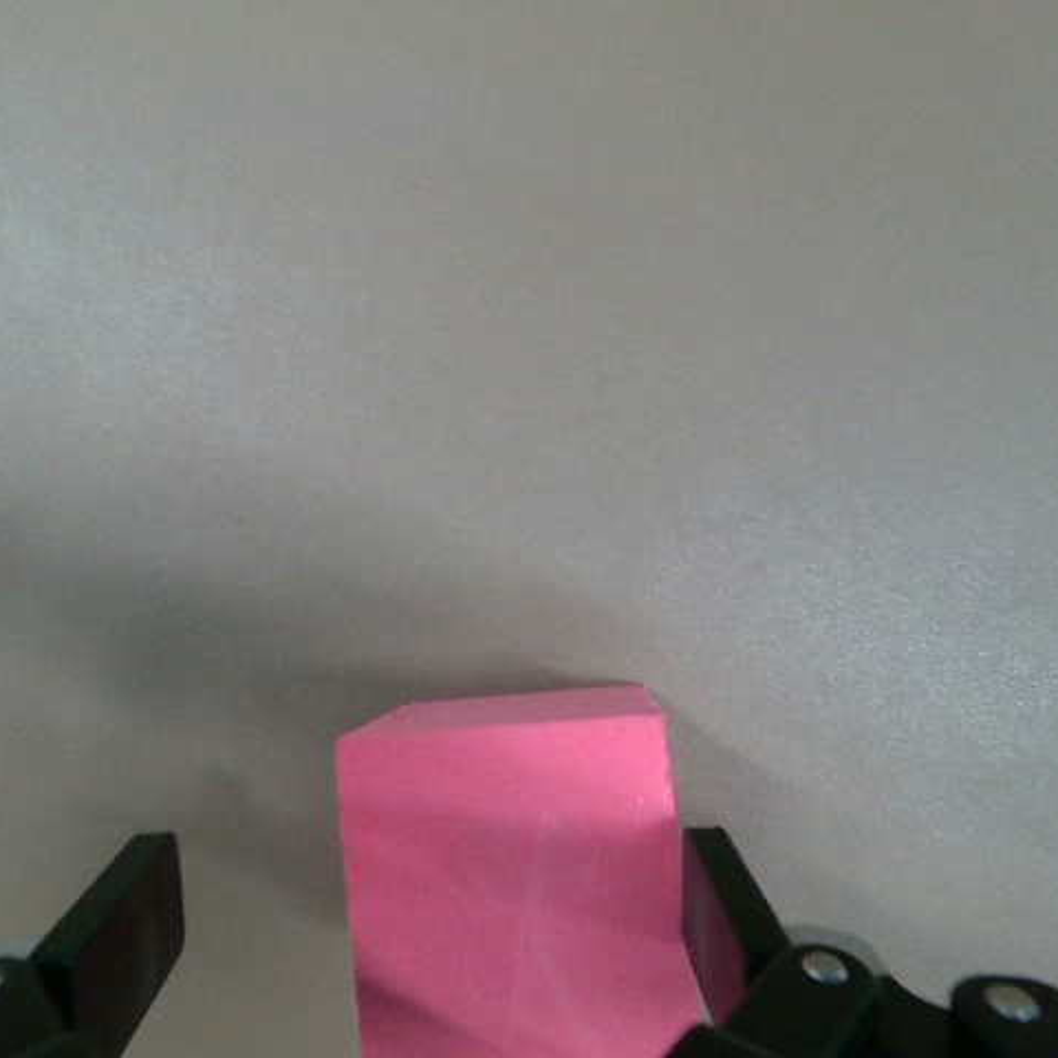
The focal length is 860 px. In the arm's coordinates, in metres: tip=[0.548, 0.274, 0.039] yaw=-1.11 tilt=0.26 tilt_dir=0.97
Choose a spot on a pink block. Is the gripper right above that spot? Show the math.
Pink block: at (512, 838)
Where the gripper would land: (433, 842)
Gap right in the image ≈ 0.017 m
Gap up in the image ≈ 0.004 m
Image right, in the arm's axes = (cos(yaw), sin(yaw)) = (cos(-1.11), sin(-1.11)) = (0.445, -0.896)
Image up, in the arm's axes = (-sin(yaw), cos(yaw)) = (0.896, 0.445)
Move = gap right * image right + gap up * image up = 0.017 * (0.445, -0.896) + 0.004 * (0.896, 0.445) = (0.011, -0.013) m
New position = tip + move = (0.548, 0.274) + (0.011, -0.013) = (0.559, 0.261) m
Distance to move = sqrt(0.011^2 + (-0.013)^2) = 0.017 m
Lined up (within 0.02 m)? 0.017 < 0.02, so yes
